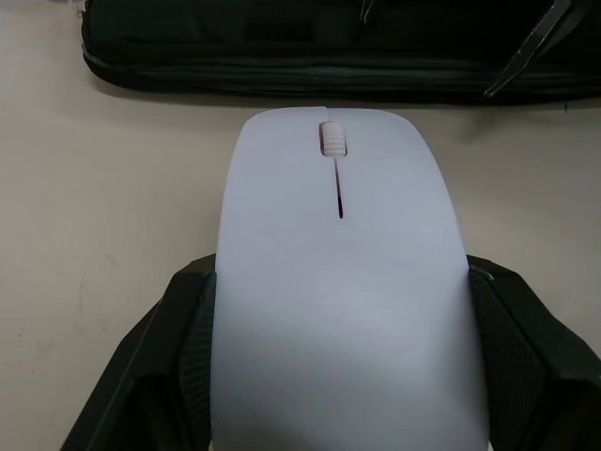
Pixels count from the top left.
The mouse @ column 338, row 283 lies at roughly 7.5 centimetres from the camera.
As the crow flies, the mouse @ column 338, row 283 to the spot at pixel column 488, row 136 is 15.0 centimetres.
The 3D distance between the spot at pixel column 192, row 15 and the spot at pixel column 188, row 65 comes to 2.7 centimetres.
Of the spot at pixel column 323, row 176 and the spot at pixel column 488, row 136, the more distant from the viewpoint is the spot at pixel column 488, row 136.
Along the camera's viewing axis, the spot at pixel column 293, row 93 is 20.1 centimetres out.
